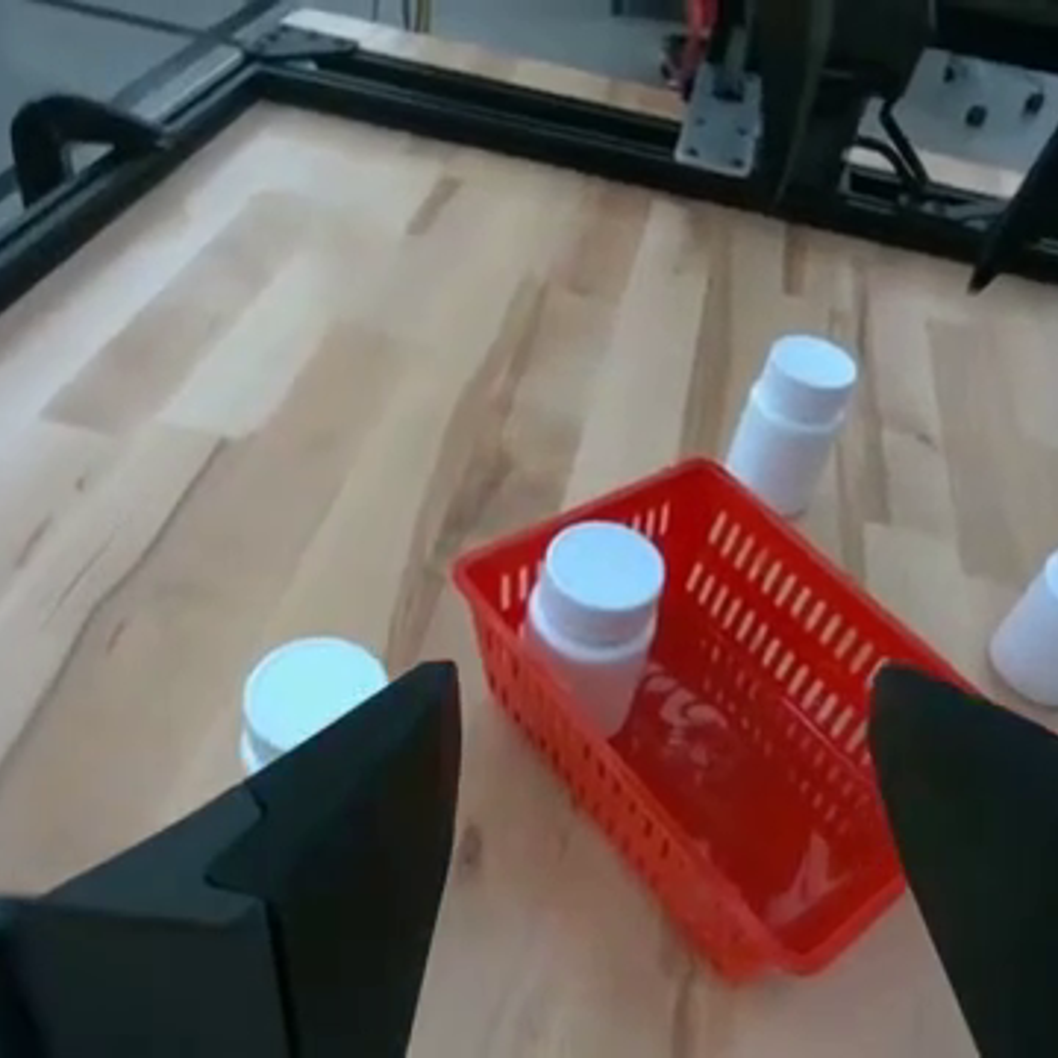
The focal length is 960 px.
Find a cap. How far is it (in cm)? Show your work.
Pixel: (606, 571)
Edge pixels: (545, 569), (656, 597)
Apparent size = sqrt((656 - 545)^2 + (597 - 569)^2) = 114 px
True size ≈ 3.3 cm
Depth = focal length * true size / apparent size = 960 * 3.3 / 114 = 27.8 cm
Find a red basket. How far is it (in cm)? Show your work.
Pixel: (730, 783)
Edge pixels: (586, 807), (855, 588)
Apparent size = sqrt((855 - 586)^2 + (807 - 588)^2) = 347 px
True size ≈ 11.3 cm
Depth = focal length * true size / apparent size = 960 * 11.3 / 347 = 31.3 cm
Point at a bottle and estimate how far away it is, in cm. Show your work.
Pixel: (806, 380)
Edge pixels: (747, 406), (832, 438)
Apparent size = sqrt((832 - 747)^2 + (438 - 406)^2) = 91 px
True size ≈ 3.7 cm
Depth = focal length * true size / apparent size = 960 * 3.7 / 91 = 39.0 cm
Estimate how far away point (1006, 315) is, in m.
0.583
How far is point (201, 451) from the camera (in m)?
0.392
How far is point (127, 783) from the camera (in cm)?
28.7
